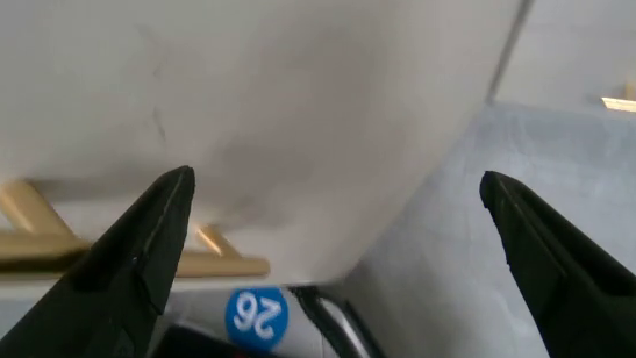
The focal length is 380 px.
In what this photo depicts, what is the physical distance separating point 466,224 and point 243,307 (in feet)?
1.397

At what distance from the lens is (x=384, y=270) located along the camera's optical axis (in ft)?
2.386

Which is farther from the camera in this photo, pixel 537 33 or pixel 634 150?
pixel 634 150

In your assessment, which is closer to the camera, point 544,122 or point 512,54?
point 512,54

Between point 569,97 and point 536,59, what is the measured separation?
112mm

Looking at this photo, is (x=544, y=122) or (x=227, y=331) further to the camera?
(x=544, y=122)

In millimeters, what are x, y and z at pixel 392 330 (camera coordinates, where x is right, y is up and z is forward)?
(138, -283, 701)

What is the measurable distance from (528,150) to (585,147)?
0.305ft

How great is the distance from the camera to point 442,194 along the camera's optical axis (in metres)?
0.725

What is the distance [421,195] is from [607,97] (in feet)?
1.058

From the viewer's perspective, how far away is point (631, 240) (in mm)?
629

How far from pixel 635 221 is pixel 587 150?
13.9 cm

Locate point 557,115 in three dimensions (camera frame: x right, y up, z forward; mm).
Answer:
(442, 117, 709)

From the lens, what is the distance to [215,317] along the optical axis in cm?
54.4

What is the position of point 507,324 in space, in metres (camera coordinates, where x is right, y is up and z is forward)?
(0.325, -0.251, 0.647)

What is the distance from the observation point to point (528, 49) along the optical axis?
19.48 inches

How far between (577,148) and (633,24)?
1.054 ft

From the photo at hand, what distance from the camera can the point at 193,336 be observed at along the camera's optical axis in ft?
1.784

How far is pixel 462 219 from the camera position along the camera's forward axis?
705 millimetres

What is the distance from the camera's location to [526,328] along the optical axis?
638mm

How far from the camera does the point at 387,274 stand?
2.373ft
